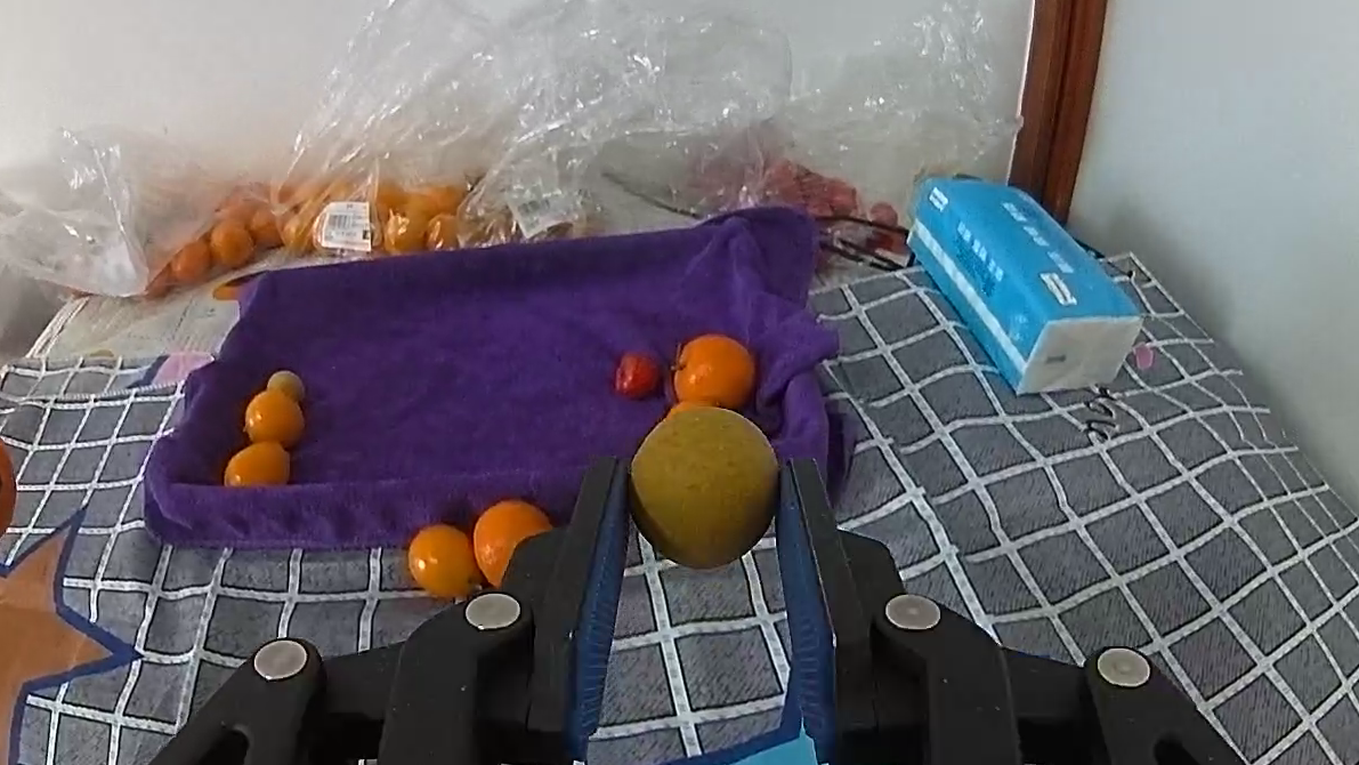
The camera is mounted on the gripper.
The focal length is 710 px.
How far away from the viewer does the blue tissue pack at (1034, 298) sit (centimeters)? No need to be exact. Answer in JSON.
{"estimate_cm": 36}
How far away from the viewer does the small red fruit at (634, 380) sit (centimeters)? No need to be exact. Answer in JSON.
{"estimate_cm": 37}
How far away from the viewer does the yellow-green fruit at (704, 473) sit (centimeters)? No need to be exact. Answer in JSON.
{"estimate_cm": 11}
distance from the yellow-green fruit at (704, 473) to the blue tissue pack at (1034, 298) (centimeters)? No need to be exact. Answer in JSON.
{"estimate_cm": 31}
